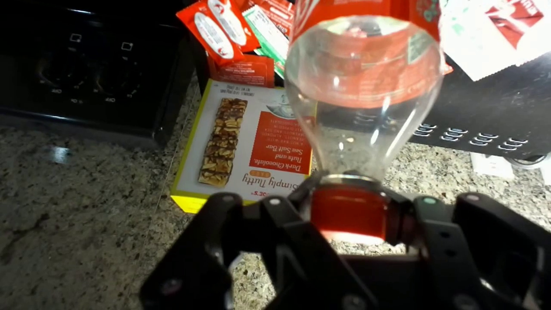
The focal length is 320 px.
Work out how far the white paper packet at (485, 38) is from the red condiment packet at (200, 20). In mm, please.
Roughly 269 mm.
